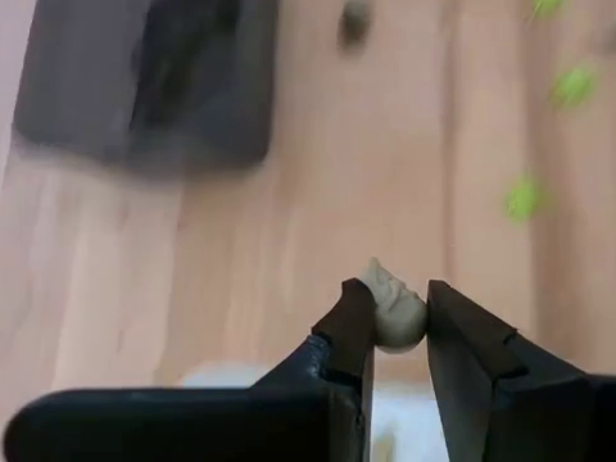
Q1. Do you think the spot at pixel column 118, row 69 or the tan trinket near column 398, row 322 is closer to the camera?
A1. the tan trinket near column 398, row 322

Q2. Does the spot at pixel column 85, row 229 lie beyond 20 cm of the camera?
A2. yes

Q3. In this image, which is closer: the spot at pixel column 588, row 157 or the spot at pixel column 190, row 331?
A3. the spot at pixel column 588, row 157

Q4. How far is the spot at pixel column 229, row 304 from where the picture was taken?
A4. about 28.3 cm

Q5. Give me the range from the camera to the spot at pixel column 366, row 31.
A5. about 29.1 cm

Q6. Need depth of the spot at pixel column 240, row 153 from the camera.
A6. about 27.1 cm

